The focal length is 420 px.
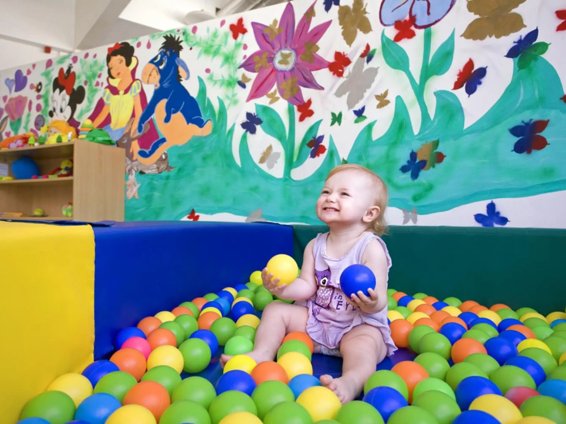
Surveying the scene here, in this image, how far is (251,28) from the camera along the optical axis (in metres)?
2.67

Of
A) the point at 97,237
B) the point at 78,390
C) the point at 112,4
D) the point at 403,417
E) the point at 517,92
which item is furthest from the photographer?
the point at 112,4

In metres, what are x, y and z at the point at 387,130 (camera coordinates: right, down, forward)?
(0.54, -0.43, 2.23)

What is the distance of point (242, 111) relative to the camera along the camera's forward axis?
2.68 metres

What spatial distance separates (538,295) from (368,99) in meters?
1.25

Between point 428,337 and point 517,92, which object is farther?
point 517,92

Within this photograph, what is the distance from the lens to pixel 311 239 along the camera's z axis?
6.66ft

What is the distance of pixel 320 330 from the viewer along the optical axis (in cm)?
122

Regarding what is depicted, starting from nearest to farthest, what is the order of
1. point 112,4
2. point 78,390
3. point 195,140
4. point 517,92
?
point 78,390
point 517,92
point 195,140
point 112,4

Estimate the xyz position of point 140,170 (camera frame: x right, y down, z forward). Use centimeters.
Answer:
(-104, -31, 306)

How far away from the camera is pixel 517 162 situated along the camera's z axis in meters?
1.92

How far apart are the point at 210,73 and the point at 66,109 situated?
1.49 metres

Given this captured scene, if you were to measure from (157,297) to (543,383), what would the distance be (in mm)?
1049

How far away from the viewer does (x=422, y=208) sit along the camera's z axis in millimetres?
2130

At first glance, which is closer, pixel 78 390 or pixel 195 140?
pixel 78 390

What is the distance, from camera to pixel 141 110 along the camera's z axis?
3072 millimetres

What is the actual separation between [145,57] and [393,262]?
7.69ft

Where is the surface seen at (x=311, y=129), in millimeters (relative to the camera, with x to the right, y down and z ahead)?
(163, -477, 2456)

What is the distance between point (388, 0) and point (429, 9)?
23 centimetres

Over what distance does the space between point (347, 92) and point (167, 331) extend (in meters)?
1.69

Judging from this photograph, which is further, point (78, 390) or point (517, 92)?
point (517, 92)

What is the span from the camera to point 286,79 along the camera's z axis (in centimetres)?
254

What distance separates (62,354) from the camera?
0.90 meters
